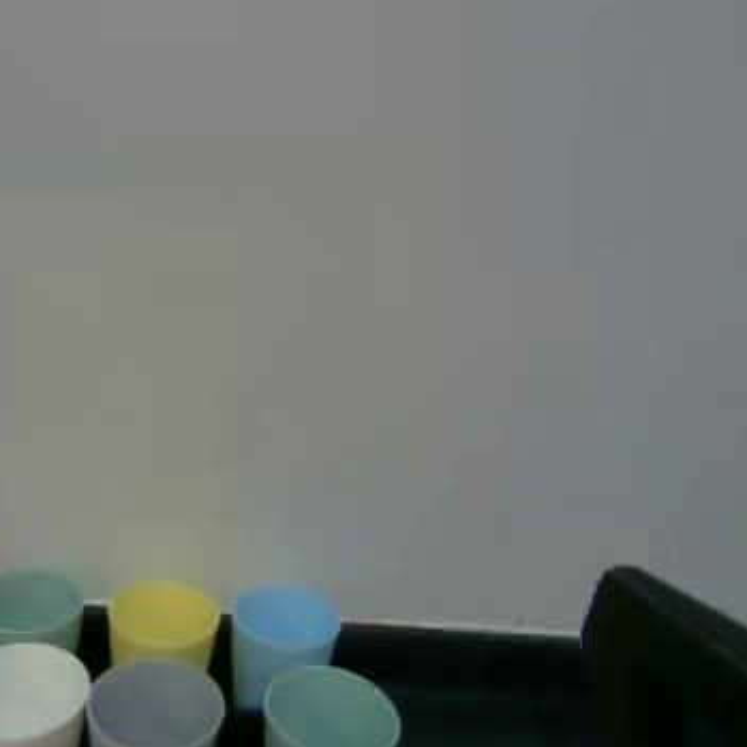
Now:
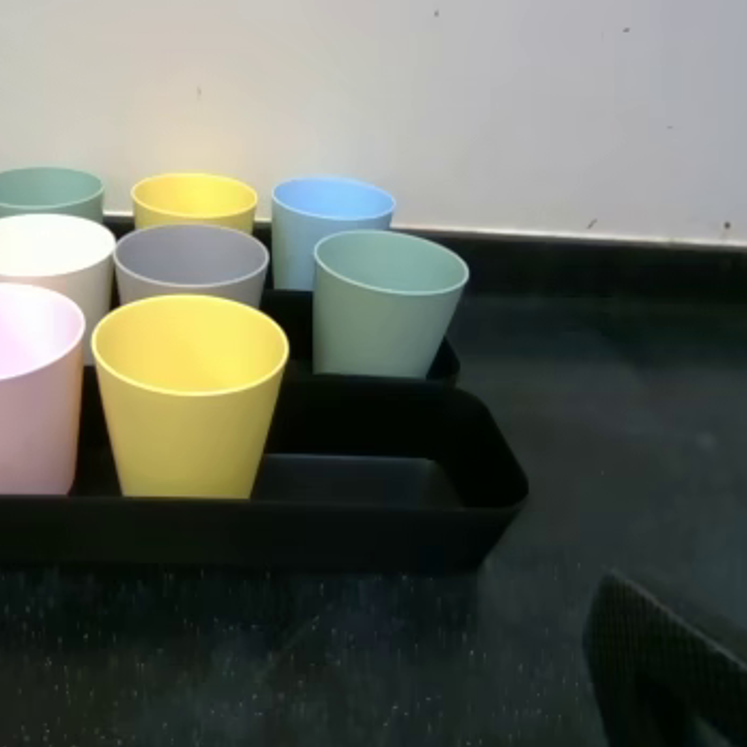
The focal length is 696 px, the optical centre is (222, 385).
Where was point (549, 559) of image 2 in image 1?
out of view
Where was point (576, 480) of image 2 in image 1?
out of view
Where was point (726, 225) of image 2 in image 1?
hidden
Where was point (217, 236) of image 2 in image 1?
[180, 681]
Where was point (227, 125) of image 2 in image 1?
[195, 539]
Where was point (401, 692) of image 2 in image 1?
out of view
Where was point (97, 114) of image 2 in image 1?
[83, 526]
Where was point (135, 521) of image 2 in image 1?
out of view
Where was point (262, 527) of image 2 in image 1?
out of view
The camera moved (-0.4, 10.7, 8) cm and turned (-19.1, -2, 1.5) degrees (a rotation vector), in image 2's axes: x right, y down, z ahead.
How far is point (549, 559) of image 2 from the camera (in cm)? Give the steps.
Same point in image 1: out of view, so can't triangulate
Depth by eye ~ 29.5 cm
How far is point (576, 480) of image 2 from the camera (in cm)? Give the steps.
Same point in image 1: out of view, so can't triangulate
Depth by eye ~ 33.9 cm
